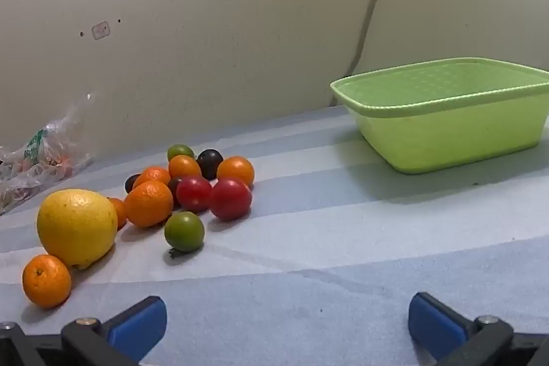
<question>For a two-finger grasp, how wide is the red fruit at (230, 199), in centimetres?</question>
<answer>2.9 cm</answer>
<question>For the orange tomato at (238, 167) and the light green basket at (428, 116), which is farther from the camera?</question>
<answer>the orange tomato</answer>
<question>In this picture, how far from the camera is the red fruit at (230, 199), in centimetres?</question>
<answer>25.0 cm</answer>
